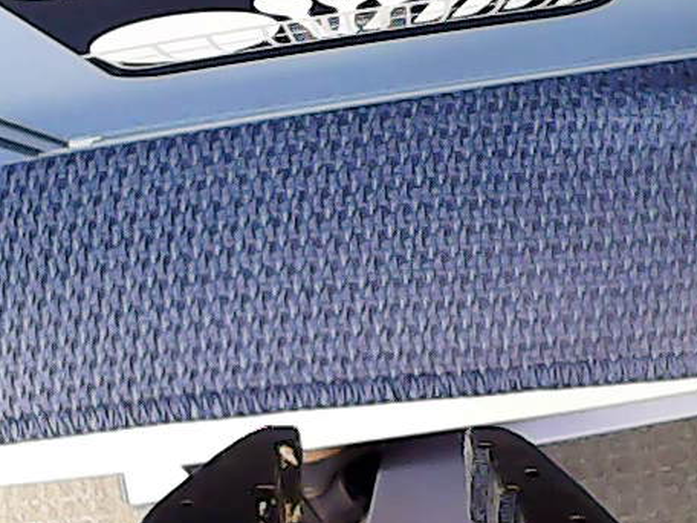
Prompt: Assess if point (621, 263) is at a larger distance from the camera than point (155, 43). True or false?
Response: True.

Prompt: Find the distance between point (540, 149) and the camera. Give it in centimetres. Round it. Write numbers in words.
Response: Twenty-five centimetres.

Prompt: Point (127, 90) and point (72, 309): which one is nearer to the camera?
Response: Point (127, 90).

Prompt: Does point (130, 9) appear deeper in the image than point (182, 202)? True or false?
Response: False.

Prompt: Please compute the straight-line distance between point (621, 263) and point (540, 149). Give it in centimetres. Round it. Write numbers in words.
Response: Four centimetres.

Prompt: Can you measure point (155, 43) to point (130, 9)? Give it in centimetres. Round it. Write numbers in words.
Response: Two centimetres.

